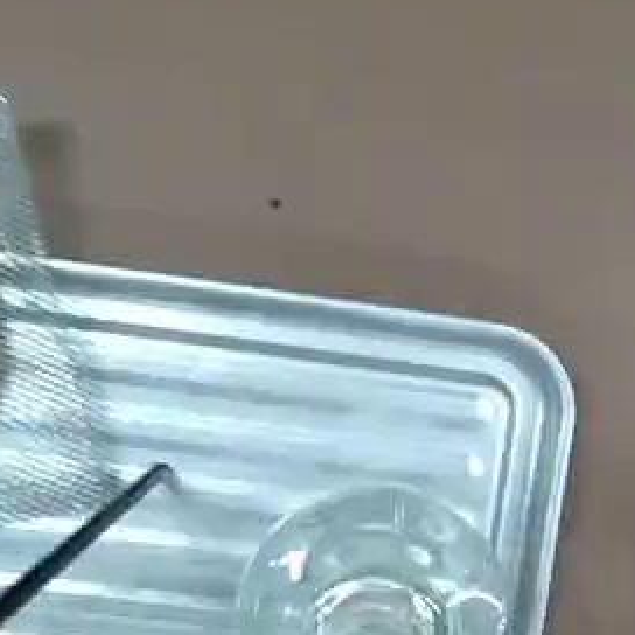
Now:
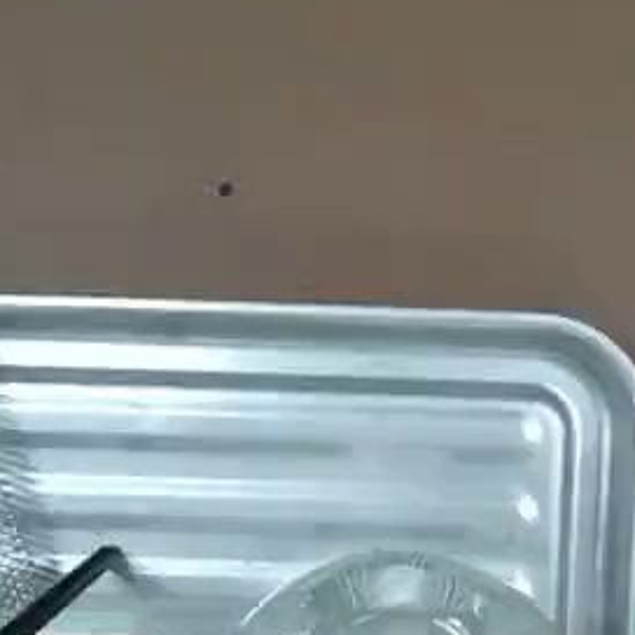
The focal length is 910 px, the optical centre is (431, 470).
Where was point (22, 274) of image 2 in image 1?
[114, 251]
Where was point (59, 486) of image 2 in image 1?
[125, 414]
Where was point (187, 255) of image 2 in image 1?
[241, 251]
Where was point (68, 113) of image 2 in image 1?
[162, 133]
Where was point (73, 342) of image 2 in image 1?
[149, 306]
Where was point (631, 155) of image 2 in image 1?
[579, 213]
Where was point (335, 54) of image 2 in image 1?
[368, 113]
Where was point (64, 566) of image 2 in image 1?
[123, 474]
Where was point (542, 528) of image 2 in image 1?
[485, 483]
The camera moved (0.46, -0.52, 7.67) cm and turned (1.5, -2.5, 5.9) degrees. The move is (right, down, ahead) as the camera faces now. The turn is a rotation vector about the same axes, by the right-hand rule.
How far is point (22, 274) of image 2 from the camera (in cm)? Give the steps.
Match in image 1: (114, 251)
Lens distortion: small
Without the rotation = (114, 251) rotated by (-1.5, 2.5, -5.9) degrees = (140, 310)
Shift in x = 140 - 22 = 118 px
Pixels from centre = 140 - 431 = -291 px
Depth = (focal length · move right - pixels from centre · move ahead) / shift = (910 · 0.46 - (-291) · 7.67) / 118 = (418.6 - (-2231.97)) / 118 = 2650.57 / 118 = 22.5 cm
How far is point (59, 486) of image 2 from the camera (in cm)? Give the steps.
Match in image 1: (125, 414)
Lens distortion: small
Without the rotation = (125, 414) rotated by (-1.5, 2.5, -5.9) degrees = (166, 468)
Shift in x = 166 - 59 = 107 px
Pixels from centre = 166 - 431 = -265 px
Depth = (focal length · move right - pixels from centre · move ahead) / shift = (910 · 0.46 - (-265) · 7.67) / 107 = (418.6 - (-2032.55)) / 107 = 2451.15 / 107 = 22.9 cm
